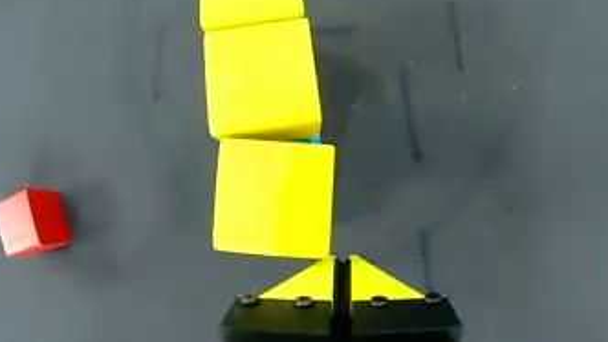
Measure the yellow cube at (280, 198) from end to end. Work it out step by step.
True span ≈ 3.1 cm
Endpoints: (215, 195), (332, 202)
Apparent span = √((332 - 215)² + (202 - 195)²) = 117 px
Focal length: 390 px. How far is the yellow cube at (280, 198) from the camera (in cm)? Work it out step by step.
Distance = focal length × true span / apparent span = 390 × 3.1 / 117 = 10.3 cm
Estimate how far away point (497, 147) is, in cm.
19.3
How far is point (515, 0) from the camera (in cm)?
21.3
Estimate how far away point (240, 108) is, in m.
0.098
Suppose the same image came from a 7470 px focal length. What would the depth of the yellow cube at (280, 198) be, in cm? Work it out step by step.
Distance = focal length × true span / apparent span = 7470 × 3.1 / 117 = 197.9 cm
